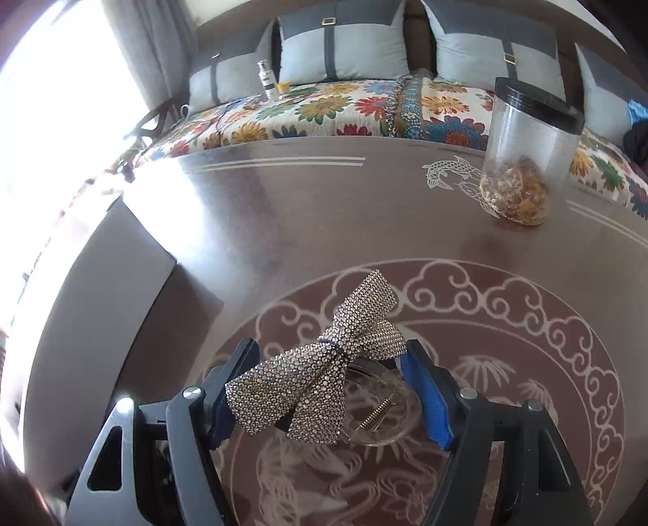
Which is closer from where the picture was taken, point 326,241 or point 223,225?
point 326,241

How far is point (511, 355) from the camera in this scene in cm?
12.5

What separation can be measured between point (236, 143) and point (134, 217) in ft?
2.058

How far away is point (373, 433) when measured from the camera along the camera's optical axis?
0.122 metres

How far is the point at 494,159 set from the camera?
0.556 ft

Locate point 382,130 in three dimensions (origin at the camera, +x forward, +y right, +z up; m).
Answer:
(0.504, 0.129, 0.348)

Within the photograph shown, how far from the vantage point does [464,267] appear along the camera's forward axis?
0.168 meters

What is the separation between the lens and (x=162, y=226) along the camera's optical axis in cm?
28.8

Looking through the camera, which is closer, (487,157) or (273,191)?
(487,157)

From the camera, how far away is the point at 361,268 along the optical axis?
18.5 cm

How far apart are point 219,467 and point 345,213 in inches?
9.03

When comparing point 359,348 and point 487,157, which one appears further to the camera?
point 487,157

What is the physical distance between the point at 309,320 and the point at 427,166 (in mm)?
207

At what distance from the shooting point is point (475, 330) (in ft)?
0.464

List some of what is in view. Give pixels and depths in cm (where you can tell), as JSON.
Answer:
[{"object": "sofa", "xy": [344, 105], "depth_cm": 54.8}, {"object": "clear jar", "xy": [527, 150]}, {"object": "small spring", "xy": [377, 412], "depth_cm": 12.7}, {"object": "large dark brown table", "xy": [308, 211], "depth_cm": 23.3}, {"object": "rhinestone bow hair clip", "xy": [324, 363], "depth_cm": 9.7}]

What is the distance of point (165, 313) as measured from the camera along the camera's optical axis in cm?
20.1

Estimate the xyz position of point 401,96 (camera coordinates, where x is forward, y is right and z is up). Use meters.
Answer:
(0.537, 0.203, 0.502)

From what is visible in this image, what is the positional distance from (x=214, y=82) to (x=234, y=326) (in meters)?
1.323
